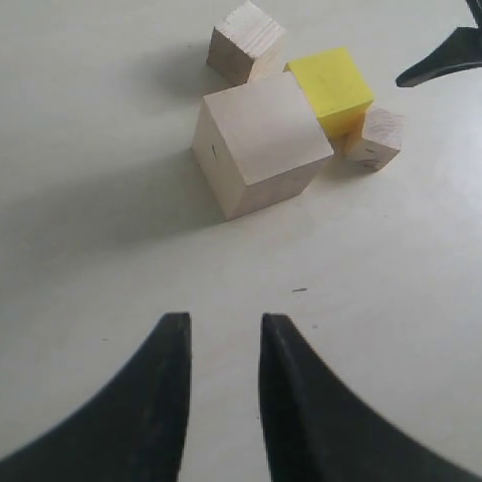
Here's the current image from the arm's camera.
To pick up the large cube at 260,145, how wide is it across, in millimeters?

Around 105 mm

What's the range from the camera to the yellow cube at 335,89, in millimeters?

Around 428 mm

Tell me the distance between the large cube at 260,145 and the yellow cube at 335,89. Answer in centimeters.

Around 10.4 cm

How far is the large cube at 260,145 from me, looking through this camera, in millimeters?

Around 373 mm

